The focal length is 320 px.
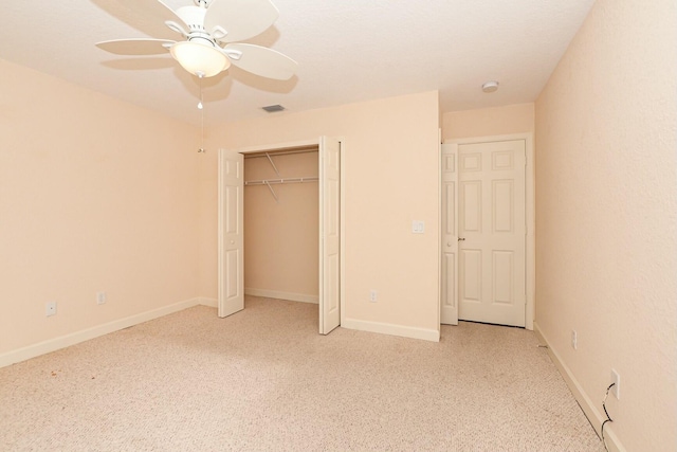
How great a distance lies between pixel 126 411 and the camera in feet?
6.42

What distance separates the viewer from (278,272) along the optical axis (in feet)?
15.2

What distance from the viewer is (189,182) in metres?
4.31

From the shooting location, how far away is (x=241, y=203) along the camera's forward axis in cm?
412

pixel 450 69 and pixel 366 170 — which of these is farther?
pixel 366 170

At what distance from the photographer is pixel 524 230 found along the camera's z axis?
3482 millimetres

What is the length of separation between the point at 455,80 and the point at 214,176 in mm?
3217

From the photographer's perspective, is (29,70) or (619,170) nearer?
(619,170)

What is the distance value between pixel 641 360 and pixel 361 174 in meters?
2.57

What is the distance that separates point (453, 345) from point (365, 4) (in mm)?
2826

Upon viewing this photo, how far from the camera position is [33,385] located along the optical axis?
2244 mm

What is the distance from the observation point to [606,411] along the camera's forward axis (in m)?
1.68

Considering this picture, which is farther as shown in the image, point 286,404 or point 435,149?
point 435,149

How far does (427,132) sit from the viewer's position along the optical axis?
10.2ft

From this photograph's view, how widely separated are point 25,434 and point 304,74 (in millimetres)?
3044

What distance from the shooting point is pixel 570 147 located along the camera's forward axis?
226 centimetres

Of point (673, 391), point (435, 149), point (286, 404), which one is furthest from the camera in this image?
point (435, 149)

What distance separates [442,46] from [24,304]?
3968mm

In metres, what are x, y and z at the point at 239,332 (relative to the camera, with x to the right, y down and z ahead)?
(-1.03, 1.11, 3.29)

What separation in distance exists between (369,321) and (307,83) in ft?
8.11

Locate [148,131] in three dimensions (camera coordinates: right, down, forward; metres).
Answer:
(-2.24, -1.11, 3.74)

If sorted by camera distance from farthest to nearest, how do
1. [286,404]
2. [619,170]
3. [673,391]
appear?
[286,404], [619,170], [673,391]

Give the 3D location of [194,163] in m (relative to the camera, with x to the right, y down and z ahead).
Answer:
(-2.00, -0.86, 4.39)
